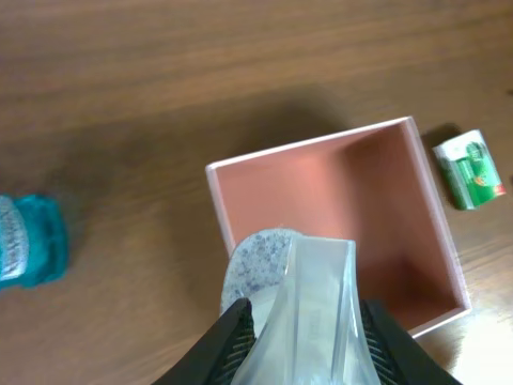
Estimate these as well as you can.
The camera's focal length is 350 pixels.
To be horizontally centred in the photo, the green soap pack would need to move left.
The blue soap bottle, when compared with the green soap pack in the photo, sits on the left.
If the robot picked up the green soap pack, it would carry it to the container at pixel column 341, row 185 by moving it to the left in the frame.
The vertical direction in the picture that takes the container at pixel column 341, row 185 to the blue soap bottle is down.
